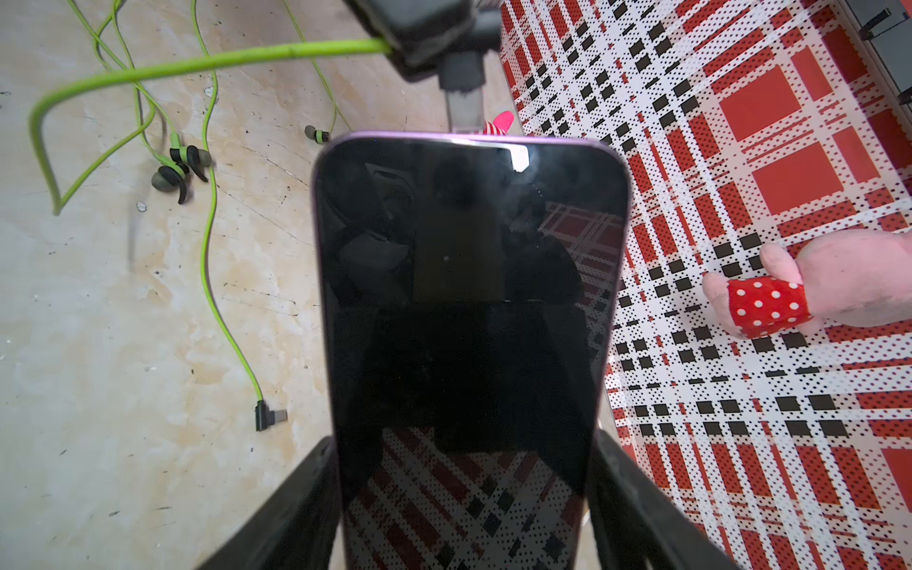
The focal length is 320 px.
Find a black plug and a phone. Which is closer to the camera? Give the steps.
Black plug: pixel (267, 416), depth ≈ 24.5 cm
Phone: pixel (470, 232), depth ≈ 7.6 cm
Comparison: 7.6 < 24.5
Closer to the camera: phone
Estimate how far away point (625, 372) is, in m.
0.620
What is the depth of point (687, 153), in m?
0.531
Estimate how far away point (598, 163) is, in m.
0.073
